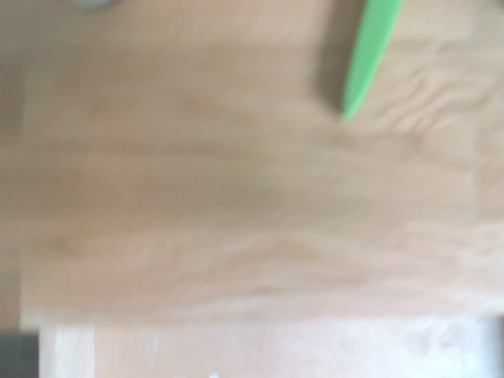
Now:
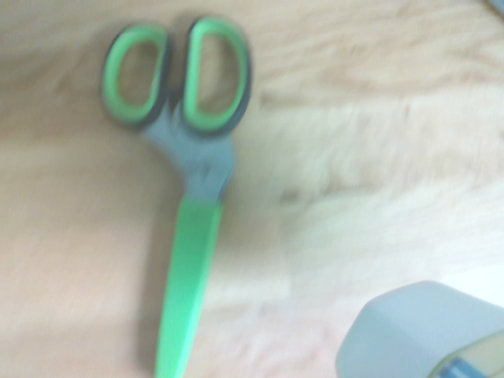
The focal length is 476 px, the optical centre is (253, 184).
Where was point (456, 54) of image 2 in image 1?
out of view
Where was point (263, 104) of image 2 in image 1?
out of view
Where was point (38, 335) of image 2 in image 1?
[227, 49]
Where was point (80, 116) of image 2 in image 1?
out of view
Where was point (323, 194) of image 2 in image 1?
out of view
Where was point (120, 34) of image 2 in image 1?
out of view
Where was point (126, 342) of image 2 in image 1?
[308, 65]
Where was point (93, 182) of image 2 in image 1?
out of view
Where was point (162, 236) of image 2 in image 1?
out of view
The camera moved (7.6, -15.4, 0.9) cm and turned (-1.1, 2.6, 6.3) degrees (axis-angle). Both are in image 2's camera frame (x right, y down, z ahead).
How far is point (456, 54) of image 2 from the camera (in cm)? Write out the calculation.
Same point in image 1: out of view, so can't triangulate
Estimated depth: about 25.5 cm
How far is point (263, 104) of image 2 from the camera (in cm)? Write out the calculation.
Same point in image 1: out of view, so can't triangulate
Estimated depth: about 25.2 cm
